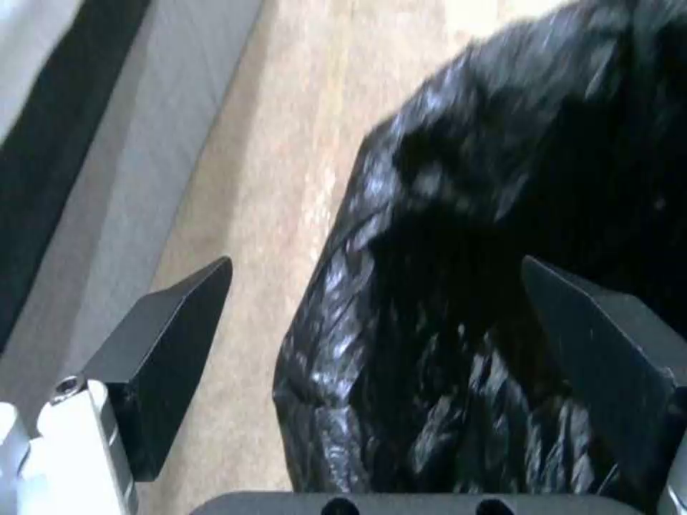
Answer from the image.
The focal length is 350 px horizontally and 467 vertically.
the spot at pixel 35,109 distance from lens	23.4cm.
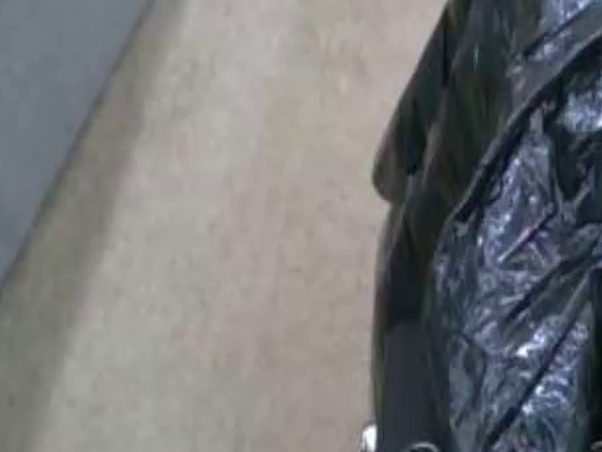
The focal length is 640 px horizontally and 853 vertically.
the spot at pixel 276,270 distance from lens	52.1cm.
